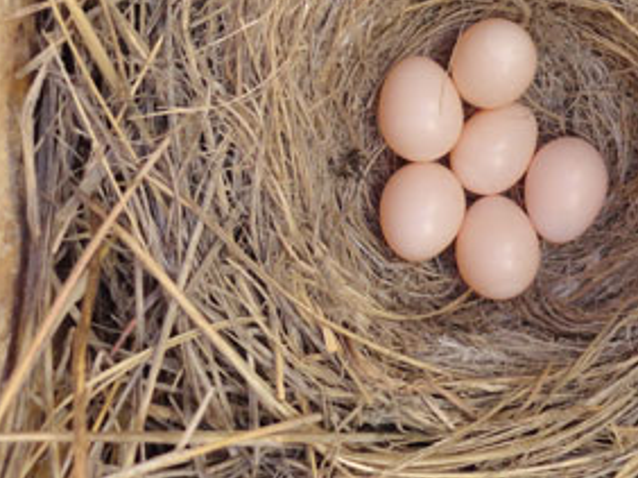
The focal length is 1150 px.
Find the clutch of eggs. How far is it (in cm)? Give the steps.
Position in the image: (480, 164)
Edge pixels: (458, 39), (521, 293)
Span in pixels = sqrt((521 - 458)^2 + (293 - 39)^2) = 262 px
Actual span ≈ 4.8 cm
Distance from the camera = focal length * actual span / span in pixels = 1150 * 4.8 / 262 = 21.1 cm
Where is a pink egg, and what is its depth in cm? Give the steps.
Position in the image: (564, 189)
Edge pixels: (555, 243), (575, 139)
Span in pixels = sqrt((575 - 555)^2 + (243 - 139)^2) = 106 px
Actual span ≈ 2.0 cm
Distance from the camera = focal length * actual span / span in pixels = 1150 * 2.0 / 106 = 21.7 cm
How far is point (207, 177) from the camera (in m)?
0.180
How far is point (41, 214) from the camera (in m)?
0.171
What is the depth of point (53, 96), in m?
0.172
